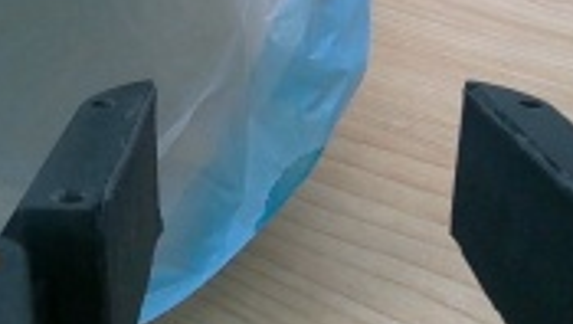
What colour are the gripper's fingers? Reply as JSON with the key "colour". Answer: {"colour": "black"}
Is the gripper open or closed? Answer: It is open.
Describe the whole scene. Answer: Two dark gripper fingers reach into view from the left and right sides. Behind them, a large pale object with a curved, shiny blue edge that looks like plastic fills the upper left. The rest of the background is a light surface with a wood grain.
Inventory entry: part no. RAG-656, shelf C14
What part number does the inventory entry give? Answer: RAG-656
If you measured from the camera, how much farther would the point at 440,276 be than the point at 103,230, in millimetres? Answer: 124
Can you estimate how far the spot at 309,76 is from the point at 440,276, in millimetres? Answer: 74
